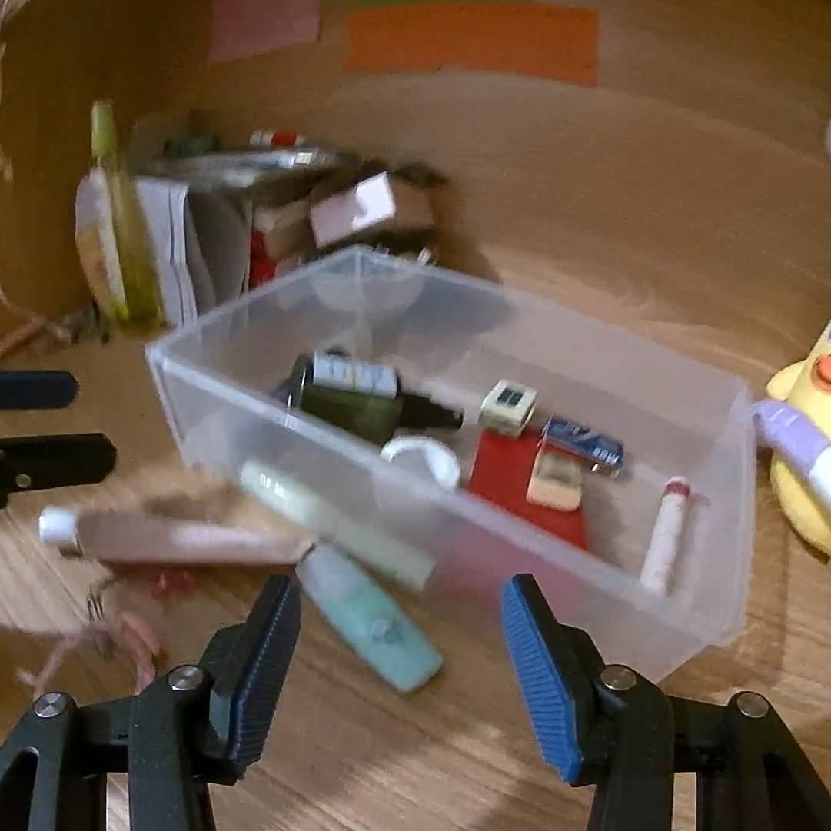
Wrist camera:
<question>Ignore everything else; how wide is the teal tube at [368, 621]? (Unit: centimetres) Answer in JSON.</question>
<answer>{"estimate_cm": 2.6}</answer>
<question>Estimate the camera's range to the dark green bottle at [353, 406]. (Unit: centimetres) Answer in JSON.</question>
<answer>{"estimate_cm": 22.3}</answer>
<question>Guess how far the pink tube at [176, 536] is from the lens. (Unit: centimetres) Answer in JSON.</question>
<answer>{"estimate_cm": 19.8}</answer>
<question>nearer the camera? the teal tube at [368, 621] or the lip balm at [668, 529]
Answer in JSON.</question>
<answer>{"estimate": "teal tube"}</answer>
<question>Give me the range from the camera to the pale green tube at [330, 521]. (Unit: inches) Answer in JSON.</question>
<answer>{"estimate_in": 7.9}</answer>
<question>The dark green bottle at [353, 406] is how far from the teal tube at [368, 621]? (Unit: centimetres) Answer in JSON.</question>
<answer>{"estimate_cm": 10.1}</answer>
